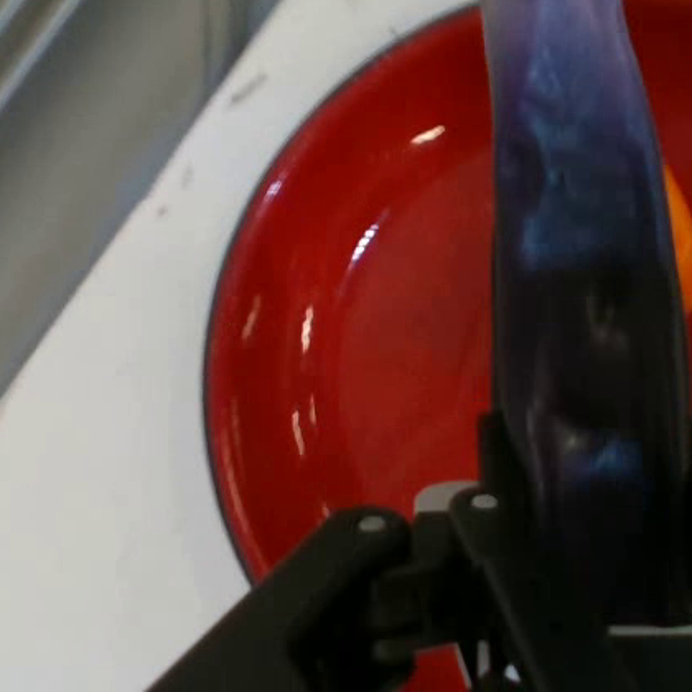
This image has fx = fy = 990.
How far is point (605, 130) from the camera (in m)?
0.162
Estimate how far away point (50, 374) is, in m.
0.390
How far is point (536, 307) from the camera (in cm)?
16.0
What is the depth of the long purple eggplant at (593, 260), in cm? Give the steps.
Physical span ~ 2.9 cm
Edges: (495, 266), (672, 257)
Span in the image = sqrt((672 - 495)**2 + (266 - 257)**2) = 177 px
Distance = focal length * physical span / span in the image = 990 * 2.9 / 177 = 16.2 cm
